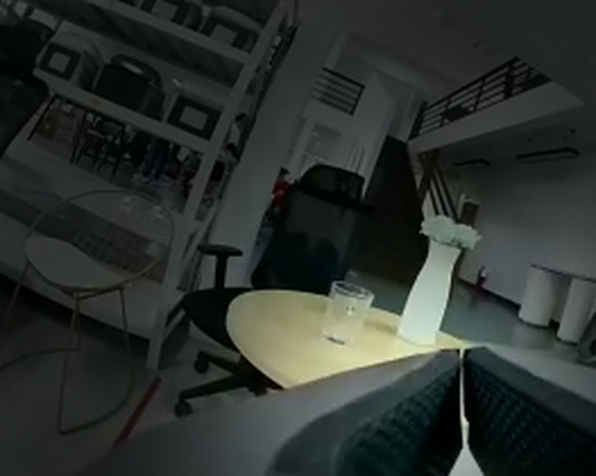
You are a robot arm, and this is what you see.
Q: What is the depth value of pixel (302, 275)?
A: 171cm
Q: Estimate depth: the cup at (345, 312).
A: 64cm
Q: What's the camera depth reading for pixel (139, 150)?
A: 545cm
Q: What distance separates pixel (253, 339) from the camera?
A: 58cm
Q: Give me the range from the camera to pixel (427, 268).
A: 77cm
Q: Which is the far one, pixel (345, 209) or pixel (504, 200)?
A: Pixel (504, 200)
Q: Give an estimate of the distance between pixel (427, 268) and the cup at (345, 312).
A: 25cm
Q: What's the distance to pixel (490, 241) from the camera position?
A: 504cm
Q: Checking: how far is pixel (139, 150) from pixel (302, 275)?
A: 471cm
